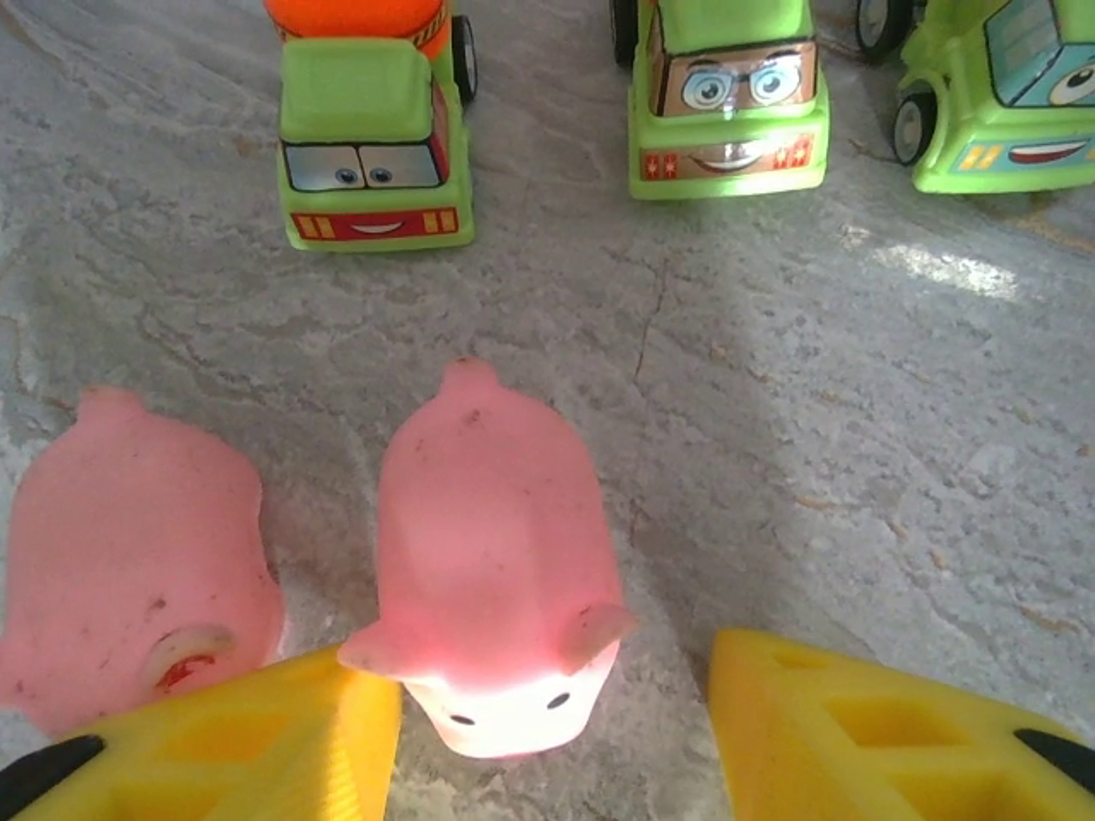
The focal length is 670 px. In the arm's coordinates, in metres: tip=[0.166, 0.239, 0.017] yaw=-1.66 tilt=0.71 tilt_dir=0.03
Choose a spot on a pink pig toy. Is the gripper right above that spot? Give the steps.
Pink pig toy: pixel (500, 628)
Going straight down, the gripper lands at: (557, 664)
Error right in the picture ≈ -0.004 m
Error up in the picture ≈ 0.006 m
Picture right, in the arm's axes = (cos(yaw), sin(yaw)) = (cos(-1.66), sin(-1.66)) = (-0.089, -0.996)
Picture up, in the arm's axes = (-sin(yaw), cos(yaw)) = (0.996, -0.089)
Move = error right × picture right + error up × picture up = -0.004 × (-0.089, -0.996) + 0.006 × (0.996, -0.089) = (0.006, 0.003) m
New position = tip + move = (0.166, 0.239) + (0.006, 0.003) = (0.172, 0.242) m
Distance to move = √(0.006² + 0.003²) = 0.007 m
Lined up (within 0.02 m)? 0.007 < 0.02, so yes
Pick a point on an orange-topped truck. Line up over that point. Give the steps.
Orange-topped truck: pixel (378, 76)
Going straight down, the gripper lands at: (557, 664)
Error right in the picture ≈ -0.019 m
Error up in the picture ≈ 0.076 m
Picture right, in the arm's axes = (cos(yaw), sin(yaw)) = (cos(-1.66), sin(-1.66)) = (-0.089, -0.996)
Picture up, in the arm's axes = (-sin(yaw), cos(yaw)) = (0.996, -0.089)
Move = error right × picture right + error up × picture up = -0.019 × (-0.089, -0.996) + 0.076 × (0.996, -0.089) = (0.077, 0.012) m
New position = tip + move = (0.166, 0.239) + (0.077, 0.012) = (0.243, 0.251) m
Distance to move = √(0.077² + 0.012²) = 0.078 m
Already lined up (within 0.02 m)? 0.078 ≥ 0.02, so no
